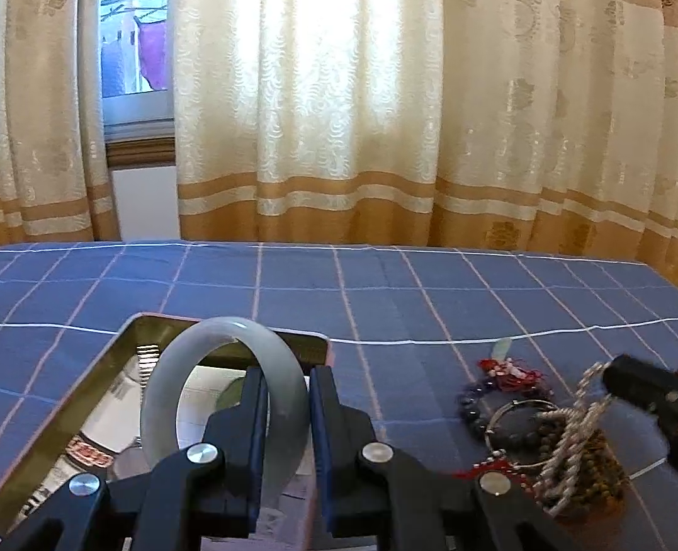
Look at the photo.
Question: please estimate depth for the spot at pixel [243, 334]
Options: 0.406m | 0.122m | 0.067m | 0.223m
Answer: 0.122m

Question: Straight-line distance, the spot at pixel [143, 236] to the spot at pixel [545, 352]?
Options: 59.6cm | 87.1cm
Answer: 87.1cm

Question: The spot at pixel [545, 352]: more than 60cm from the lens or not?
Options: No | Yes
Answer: No

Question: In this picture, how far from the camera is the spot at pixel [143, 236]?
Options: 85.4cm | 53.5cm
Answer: 85.4cm

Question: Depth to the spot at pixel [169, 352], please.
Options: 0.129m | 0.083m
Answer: 0.129m

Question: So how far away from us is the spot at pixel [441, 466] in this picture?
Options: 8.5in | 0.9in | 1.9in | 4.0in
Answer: 8.5in

